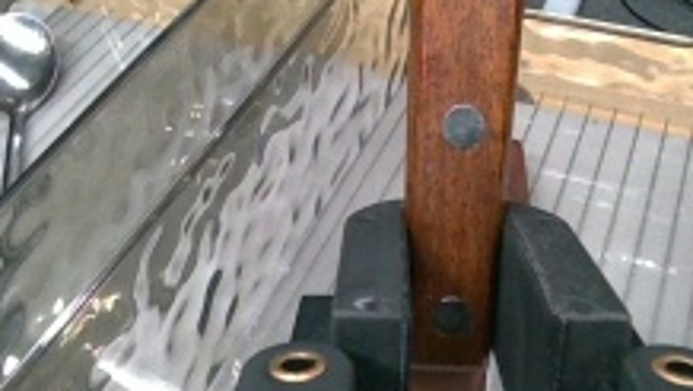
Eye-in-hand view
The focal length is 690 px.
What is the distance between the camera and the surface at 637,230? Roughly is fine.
about 9 in
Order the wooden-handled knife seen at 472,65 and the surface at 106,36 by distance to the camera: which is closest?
the wooden-handled knife seen at 472,65
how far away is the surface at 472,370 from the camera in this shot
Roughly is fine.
about 4 in
